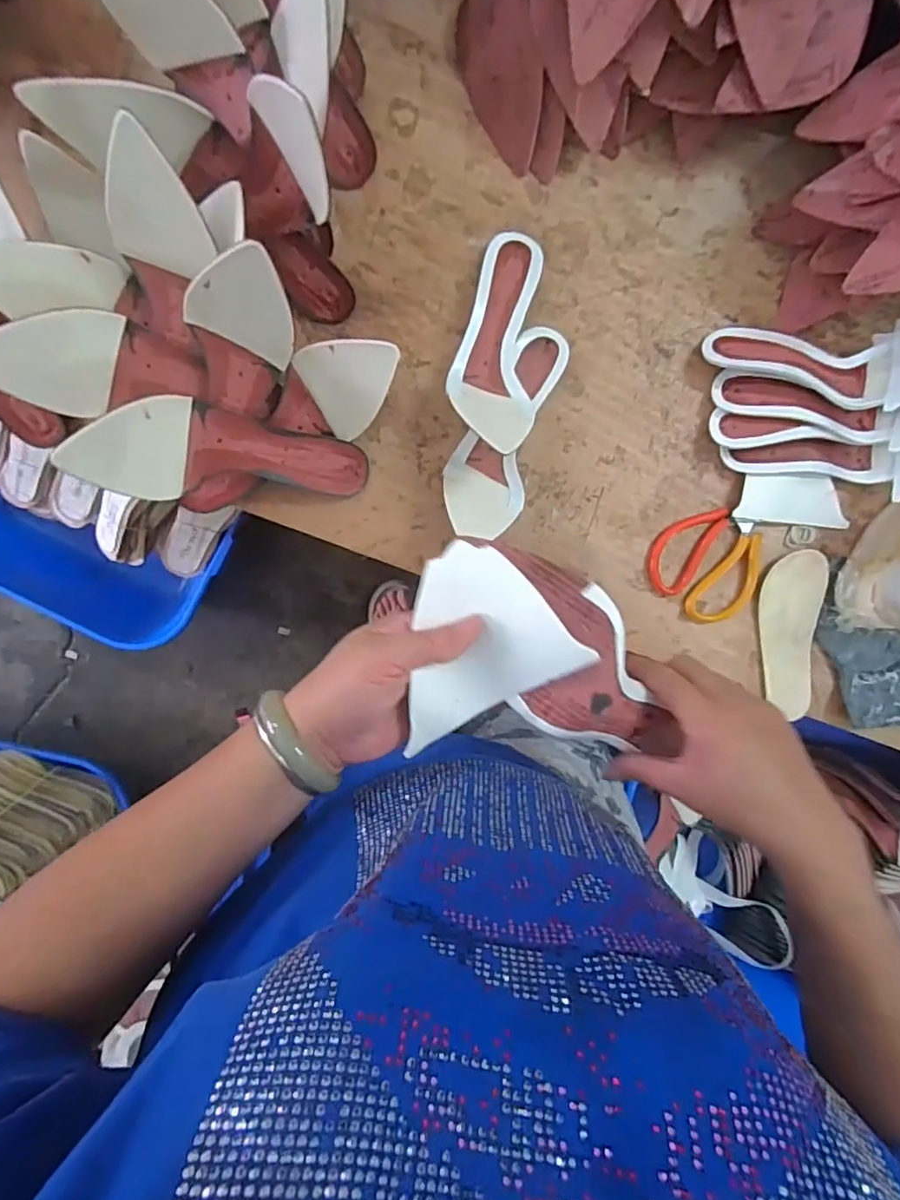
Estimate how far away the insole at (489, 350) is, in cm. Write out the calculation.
Edge pixels: (505, 232), (494, 449)
Physical span ≈ 20.2 cm
Span in the image = √((505 − 494)² + (449 − 232)²) = 217 px
Focal length ≈ 600 px
Depth = focal length × physical span / span in the image = 600 × 20.2 / 217 = 55.9 cm
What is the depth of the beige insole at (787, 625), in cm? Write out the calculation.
Edge pixels: (811, 548), (787, 720)
Physical span ≈ 18.7 cm
Span in the image = √((811 − 787)² + (720 − 548)²) = 174 px
Depth = focal length × physical span / span in the image = 600 × 18.7 / 174 = 64.5 cm
